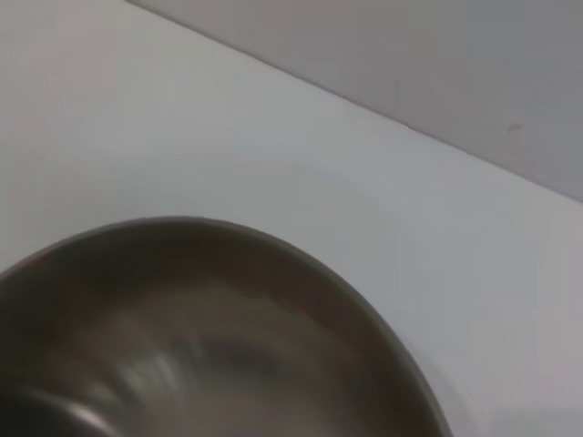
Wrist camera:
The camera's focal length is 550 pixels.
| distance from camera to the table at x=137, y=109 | 42.9 cm |
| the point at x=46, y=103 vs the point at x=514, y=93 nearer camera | the point at x=514, y=93 |
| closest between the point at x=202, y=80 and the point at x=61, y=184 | the point at x=61, y=184 |
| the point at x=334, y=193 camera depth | 39.1 cm |
